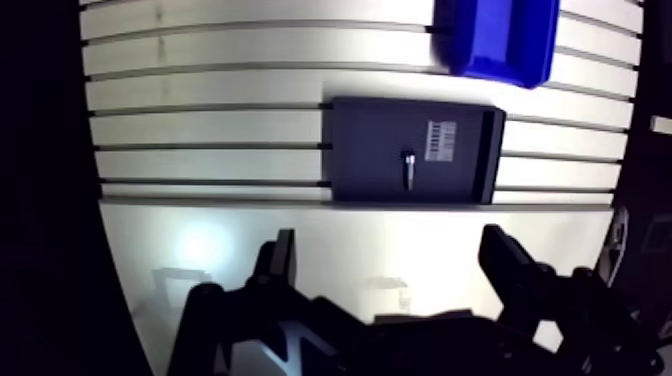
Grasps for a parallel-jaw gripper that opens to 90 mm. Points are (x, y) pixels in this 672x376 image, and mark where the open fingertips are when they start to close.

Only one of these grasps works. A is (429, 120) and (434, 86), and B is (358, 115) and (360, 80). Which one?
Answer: B

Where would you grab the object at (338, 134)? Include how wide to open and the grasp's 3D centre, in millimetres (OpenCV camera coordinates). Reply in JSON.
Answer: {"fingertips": [[352, 84], [374, 111]], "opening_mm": 41, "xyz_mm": [49, -109, 438]}

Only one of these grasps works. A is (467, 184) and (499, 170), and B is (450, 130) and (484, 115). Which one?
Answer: A

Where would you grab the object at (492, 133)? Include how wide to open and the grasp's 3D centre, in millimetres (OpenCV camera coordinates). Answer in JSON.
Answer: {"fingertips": [[474, 133], [504, 149]], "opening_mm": 50, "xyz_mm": [212, -64, 450]}

